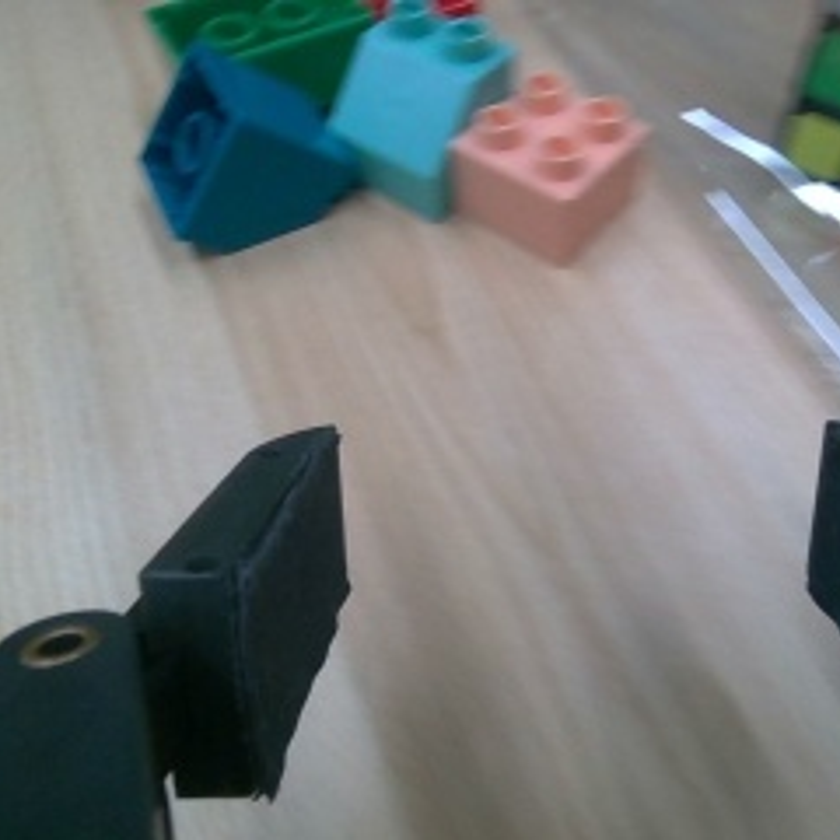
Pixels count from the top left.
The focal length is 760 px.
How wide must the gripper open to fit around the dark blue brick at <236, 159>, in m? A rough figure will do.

0.04 m

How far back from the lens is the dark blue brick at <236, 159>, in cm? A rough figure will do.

16 cm

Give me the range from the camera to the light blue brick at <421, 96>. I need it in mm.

166 mm

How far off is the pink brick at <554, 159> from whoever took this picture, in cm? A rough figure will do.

16 cm

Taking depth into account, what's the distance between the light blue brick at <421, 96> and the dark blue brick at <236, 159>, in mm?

42 mm

